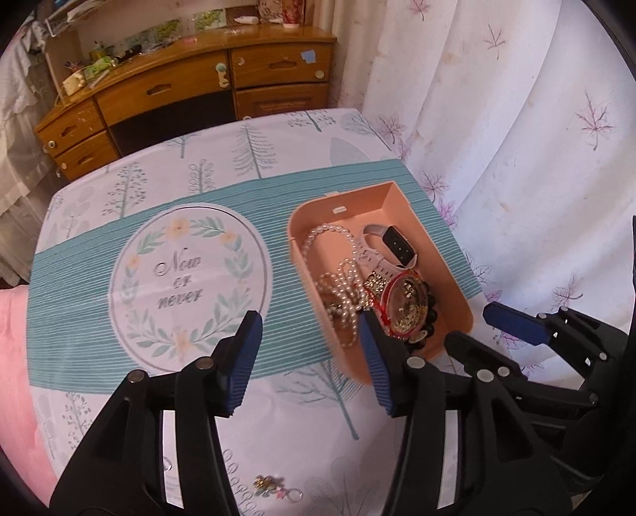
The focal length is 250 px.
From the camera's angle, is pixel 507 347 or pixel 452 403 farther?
pixel 507 347

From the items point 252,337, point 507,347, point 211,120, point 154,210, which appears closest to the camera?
point 252,337

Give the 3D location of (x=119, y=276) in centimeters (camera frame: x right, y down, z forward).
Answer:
(-23.2, 3.2, 22.7)

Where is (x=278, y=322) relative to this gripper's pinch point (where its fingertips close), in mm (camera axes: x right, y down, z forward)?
(-31, 34, 91)

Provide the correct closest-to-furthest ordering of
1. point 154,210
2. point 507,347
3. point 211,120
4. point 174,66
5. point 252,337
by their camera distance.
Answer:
point 252,337
point 507,347
point 154,210
point 174,66
point 211,120

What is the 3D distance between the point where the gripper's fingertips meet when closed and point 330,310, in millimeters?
83

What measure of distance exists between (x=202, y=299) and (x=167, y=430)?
0.481 ft

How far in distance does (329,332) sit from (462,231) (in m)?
0.337

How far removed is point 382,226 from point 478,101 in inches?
11.41

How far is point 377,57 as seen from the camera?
43.1cm

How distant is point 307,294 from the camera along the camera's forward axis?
0.234 m

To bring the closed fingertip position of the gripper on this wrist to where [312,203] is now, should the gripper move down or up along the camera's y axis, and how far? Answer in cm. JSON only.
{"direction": "up", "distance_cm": 7.9}

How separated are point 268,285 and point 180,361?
0.119 metres

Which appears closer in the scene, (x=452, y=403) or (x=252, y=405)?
(x=452, y=403)

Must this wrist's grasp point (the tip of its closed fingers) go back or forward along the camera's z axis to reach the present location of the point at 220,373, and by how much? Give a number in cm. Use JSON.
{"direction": "back", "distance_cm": 5.9}

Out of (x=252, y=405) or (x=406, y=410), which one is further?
(x=252, y=405)

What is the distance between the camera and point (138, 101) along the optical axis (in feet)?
1.806

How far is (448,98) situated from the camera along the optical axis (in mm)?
327

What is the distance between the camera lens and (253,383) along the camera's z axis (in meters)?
0.192

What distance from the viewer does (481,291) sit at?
0.249 metres

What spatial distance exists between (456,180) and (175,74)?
851 millimetres

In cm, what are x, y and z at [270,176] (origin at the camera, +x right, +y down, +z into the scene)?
(-5.5, -9.6, 31.2)

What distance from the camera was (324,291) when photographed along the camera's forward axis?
0.760 feet

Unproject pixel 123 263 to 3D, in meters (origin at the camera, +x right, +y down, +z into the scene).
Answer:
(-0.232, 0.017, 0.235)

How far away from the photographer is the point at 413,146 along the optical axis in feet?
1.501

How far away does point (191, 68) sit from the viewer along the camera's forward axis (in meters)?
0.542

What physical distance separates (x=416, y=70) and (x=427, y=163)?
0.693 ft
